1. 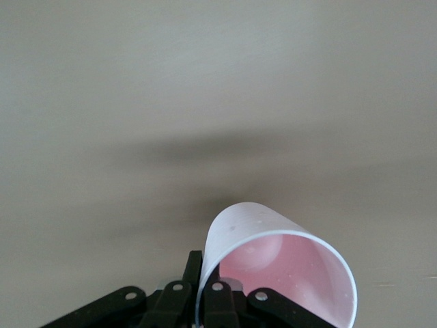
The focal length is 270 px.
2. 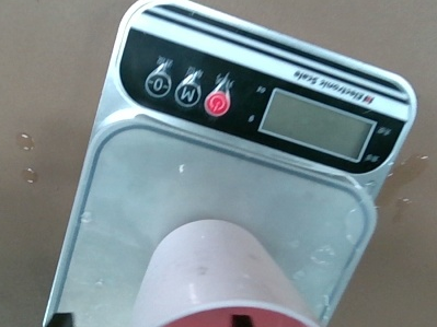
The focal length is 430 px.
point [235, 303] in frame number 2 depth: 0.132 m.
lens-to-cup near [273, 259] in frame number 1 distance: 0.217 m.
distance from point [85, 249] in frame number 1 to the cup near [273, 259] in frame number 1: 0.242 m.
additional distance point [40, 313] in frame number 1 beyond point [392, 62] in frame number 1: 0.073 m.
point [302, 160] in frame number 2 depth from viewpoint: 0.209 m.
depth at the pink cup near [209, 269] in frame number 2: 0.155 m.
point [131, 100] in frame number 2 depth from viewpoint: 0.196 m.
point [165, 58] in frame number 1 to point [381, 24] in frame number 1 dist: 0.225 m.
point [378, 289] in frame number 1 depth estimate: 0.358 m.
